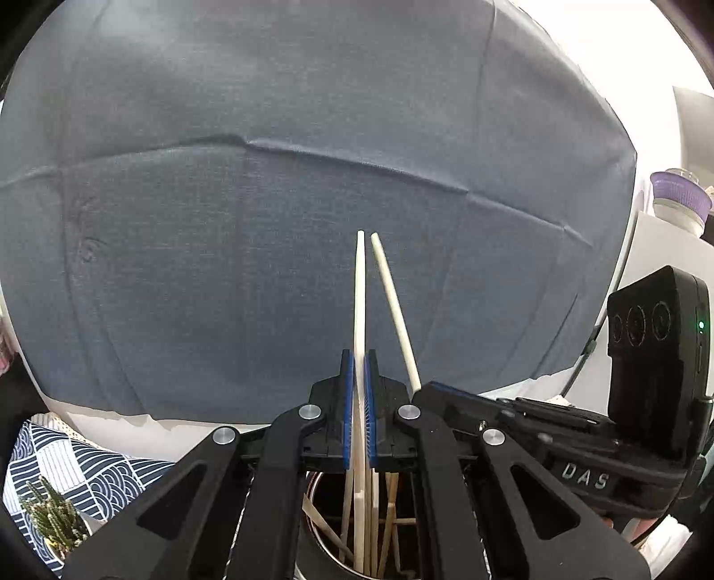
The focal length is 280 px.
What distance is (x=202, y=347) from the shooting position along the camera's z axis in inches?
9.27

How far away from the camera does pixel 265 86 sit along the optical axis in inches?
6.24

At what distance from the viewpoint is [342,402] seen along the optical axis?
0.086 metres

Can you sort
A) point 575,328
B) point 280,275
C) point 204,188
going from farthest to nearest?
1. point 575,328
2. point 280,275
3. point 204,188

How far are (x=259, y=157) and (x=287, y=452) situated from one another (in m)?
0.196

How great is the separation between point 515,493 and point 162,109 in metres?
0.283

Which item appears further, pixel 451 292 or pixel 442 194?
pixel 451 292

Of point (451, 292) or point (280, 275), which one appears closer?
point (280, 275)

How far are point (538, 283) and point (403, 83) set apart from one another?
0.328 metres

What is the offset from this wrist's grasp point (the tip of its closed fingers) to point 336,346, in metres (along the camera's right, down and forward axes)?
(-0.019, 0.022, 0.148)

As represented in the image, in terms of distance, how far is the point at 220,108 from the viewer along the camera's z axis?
0.156 metres

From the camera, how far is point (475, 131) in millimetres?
221

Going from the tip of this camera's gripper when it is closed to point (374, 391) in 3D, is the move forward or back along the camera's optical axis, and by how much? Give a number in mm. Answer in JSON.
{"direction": "back", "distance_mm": 41}

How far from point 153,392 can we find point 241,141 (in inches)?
11.13

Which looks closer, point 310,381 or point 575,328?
point 310,381

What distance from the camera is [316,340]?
26.9cm

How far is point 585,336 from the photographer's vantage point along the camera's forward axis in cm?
51.6

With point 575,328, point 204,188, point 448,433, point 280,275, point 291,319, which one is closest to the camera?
point 448,433

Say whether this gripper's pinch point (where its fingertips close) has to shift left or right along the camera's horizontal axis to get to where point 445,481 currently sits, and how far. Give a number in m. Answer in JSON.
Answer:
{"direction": "right", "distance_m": 0.021}

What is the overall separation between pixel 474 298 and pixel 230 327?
0.894ft

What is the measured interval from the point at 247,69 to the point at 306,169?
101mm

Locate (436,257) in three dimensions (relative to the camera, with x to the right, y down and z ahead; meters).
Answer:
(0.082, -0.034, 0.268)

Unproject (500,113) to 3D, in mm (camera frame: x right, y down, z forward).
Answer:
(155, -191, 218)

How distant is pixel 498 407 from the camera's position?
106mm

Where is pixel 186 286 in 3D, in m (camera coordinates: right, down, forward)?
(-0.147, -0.004, 0.206)

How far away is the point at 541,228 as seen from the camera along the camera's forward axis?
0.987ft

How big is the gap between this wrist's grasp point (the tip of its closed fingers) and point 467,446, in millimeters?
73
